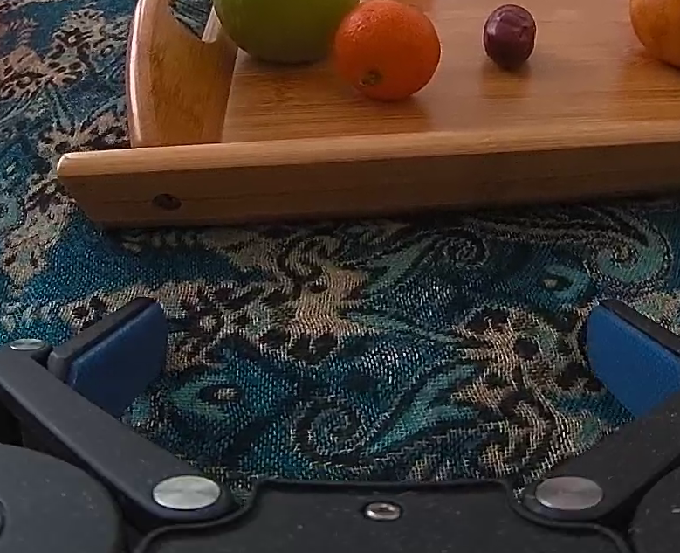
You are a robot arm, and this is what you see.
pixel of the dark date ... x=510, y=38
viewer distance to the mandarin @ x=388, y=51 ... 20.3 centimetres.
